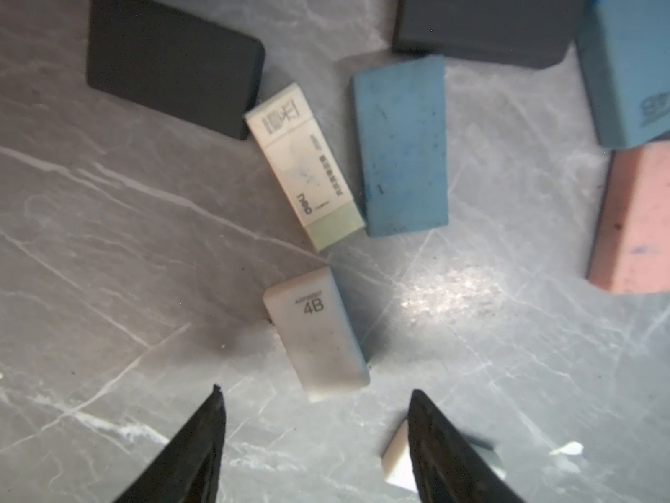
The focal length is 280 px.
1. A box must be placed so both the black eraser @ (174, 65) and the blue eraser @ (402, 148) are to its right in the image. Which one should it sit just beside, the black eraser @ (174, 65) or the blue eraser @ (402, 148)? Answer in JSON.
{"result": "the black eraser"}
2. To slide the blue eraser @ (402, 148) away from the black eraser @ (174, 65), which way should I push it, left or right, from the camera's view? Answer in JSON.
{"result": "right"}
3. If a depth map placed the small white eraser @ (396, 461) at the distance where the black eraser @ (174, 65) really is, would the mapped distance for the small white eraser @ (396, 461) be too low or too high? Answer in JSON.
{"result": "too low"}
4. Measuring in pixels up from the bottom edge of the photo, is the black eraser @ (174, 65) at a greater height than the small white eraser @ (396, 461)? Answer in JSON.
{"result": "yes"}
